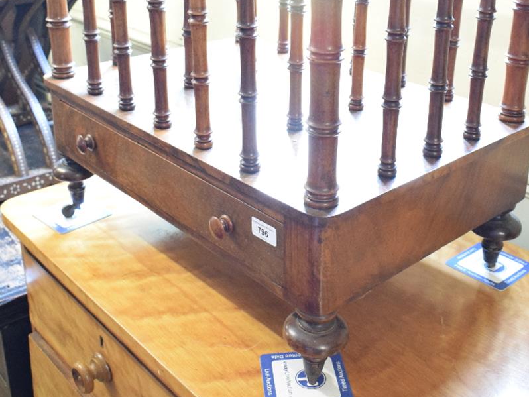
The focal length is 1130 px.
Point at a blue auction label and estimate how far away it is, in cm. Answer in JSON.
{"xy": [492, 276], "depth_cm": 161.8}
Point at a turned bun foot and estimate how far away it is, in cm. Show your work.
Pixel: (315, 339)
Edges: (312, 315), (317, 380)
Size in pixels = √((317 − 312)² + (380 − 315)²) = 65 px
Real size ≈ 7.6 cm
Depth = focal length × real size ÷ size in pixels = 1130 × 7.6 ÷ 65 = 132.1 cm
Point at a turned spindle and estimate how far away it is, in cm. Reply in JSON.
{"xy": [324, 83], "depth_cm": 120.7}
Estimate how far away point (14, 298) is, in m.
1.89
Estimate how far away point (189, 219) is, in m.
1.45
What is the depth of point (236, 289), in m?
1.58
